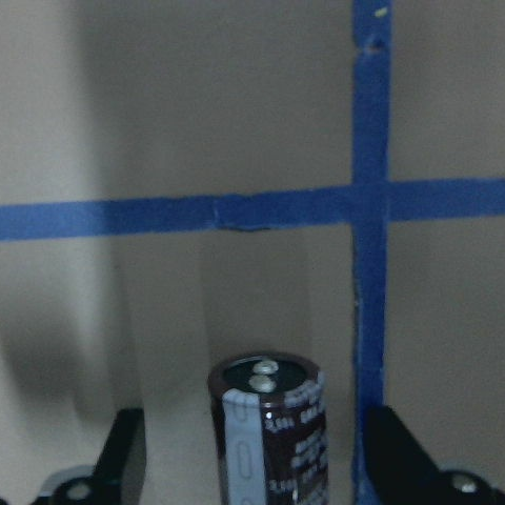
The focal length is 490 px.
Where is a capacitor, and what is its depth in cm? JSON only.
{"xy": [268, 407], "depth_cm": 12.2}
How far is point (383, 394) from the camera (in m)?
0.15
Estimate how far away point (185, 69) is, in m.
0.13
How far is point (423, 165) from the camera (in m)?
0.14
